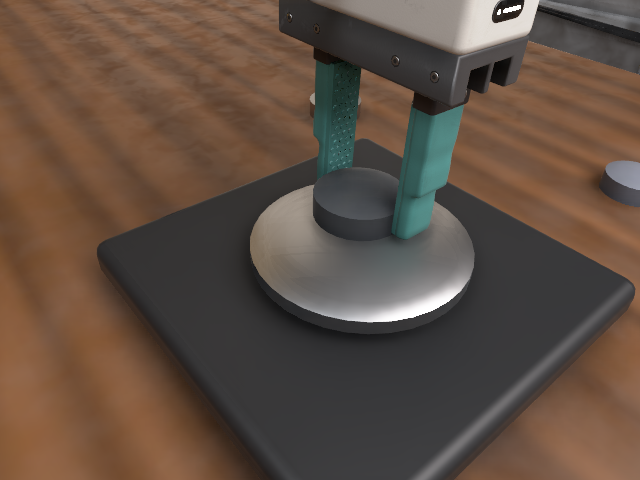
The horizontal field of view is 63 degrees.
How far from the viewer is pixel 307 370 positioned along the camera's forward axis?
0.234 m

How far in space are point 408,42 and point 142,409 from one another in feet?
0.655

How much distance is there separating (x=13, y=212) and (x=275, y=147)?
20.1 cm

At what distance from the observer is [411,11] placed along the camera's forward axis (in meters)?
0.199

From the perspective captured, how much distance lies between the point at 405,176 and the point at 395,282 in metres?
0.051

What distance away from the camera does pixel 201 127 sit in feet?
1.539

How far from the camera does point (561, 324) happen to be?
26.0 centimetres

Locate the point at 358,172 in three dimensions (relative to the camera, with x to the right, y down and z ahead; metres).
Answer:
(0.022, -0.038, 0.297)

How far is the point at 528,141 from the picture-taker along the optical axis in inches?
18.22

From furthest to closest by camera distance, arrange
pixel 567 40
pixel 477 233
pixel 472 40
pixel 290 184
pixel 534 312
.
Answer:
1. pixel 567 40
2. pixel 290 184
3. pixel 477 233
4. pixel 534 312
5. pixel 472 40

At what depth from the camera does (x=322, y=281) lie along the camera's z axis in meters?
0.252

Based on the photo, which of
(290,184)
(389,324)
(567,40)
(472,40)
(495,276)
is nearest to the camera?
(472,40)

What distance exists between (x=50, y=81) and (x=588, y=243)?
0.521 meters

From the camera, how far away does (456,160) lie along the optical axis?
0.434 meters

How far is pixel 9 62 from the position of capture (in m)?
0.579

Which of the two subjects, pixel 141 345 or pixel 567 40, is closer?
pixel 141 345

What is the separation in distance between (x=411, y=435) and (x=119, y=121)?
0.389 metres

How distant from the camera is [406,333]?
9.95 inches

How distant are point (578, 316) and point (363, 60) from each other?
165 millimetres

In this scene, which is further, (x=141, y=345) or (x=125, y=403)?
(x=141, y=345)

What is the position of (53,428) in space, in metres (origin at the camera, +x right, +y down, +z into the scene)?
(-0.120, 0.085, 0.237)

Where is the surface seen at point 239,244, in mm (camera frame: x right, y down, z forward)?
(-46, 3, 303)

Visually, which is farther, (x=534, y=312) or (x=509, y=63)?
(x=534, y=312)
